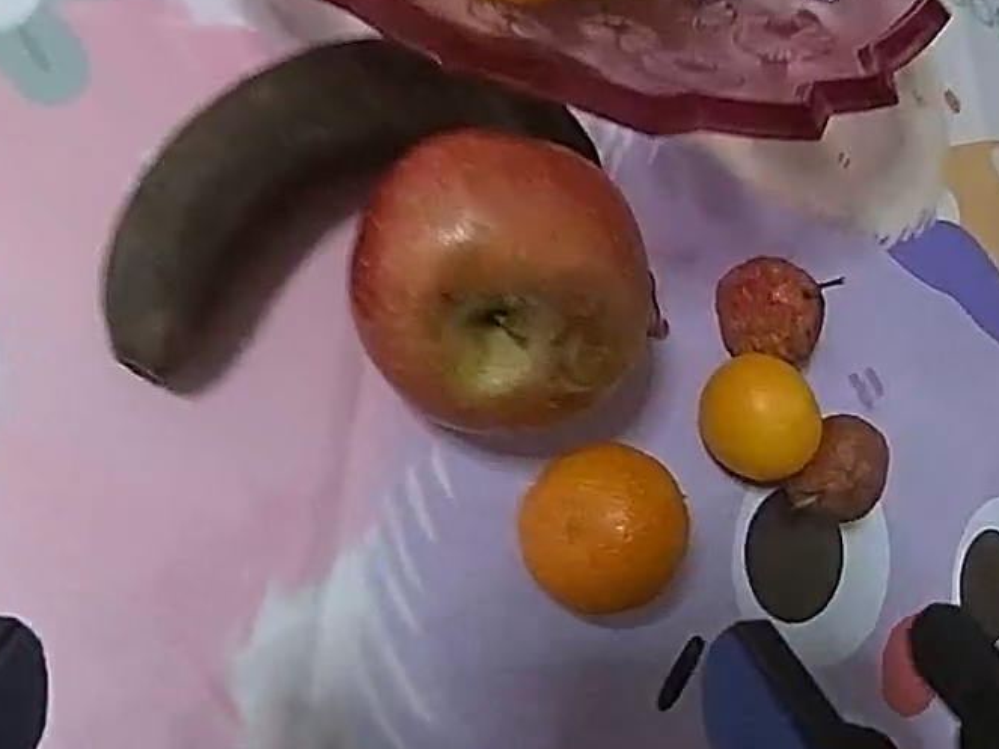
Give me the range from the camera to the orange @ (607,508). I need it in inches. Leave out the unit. 7.8
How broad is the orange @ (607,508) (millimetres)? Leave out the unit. 39
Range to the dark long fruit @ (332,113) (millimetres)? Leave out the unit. 206
